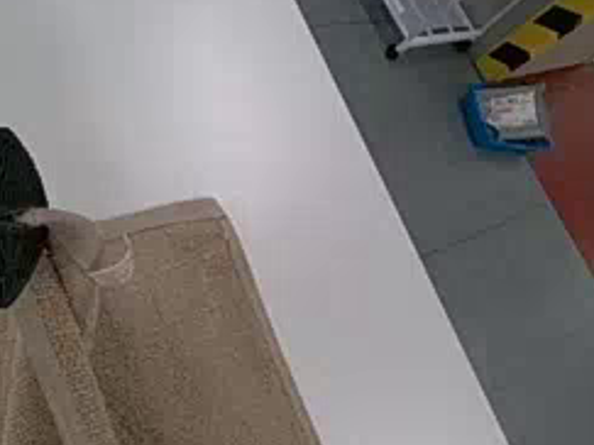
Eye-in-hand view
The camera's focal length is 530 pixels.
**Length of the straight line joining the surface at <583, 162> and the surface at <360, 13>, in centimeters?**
roughly 106.8 centimeters

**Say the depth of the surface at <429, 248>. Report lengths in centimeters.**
The surface at <429, 248> sits about 159.1 centimeters away.

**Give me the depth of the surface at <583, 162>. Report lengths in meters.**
Roughly 2.208 meters.

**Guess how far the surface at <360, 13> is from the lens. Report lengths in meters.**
Estimated at 1.850 meters.

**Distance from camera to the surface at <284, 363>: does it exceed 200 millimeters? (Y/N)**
Y

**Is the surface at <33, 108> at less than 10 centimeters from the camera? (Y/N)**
N

